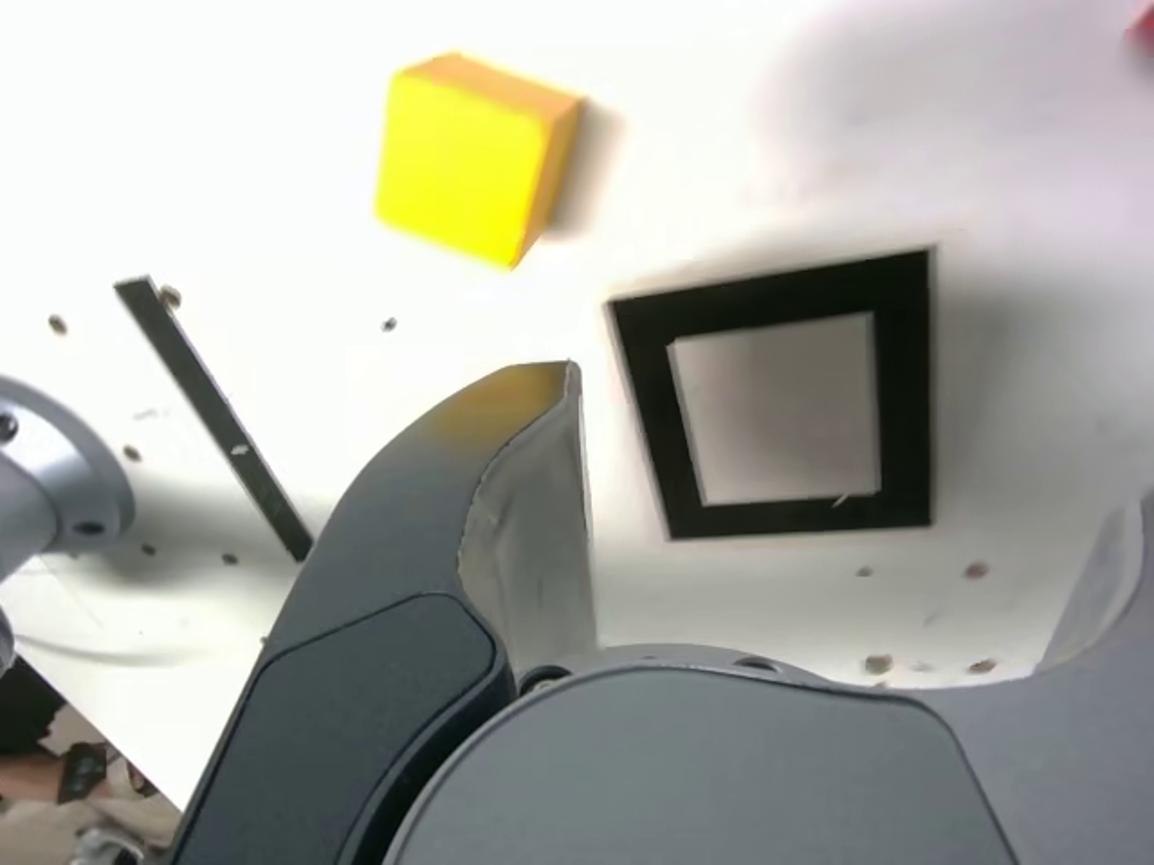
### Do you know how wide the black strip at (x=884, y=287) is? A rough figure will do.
Just about 10 centimeters.

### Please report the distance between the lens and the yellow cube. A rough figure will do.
About 17 centimeters from the camera.

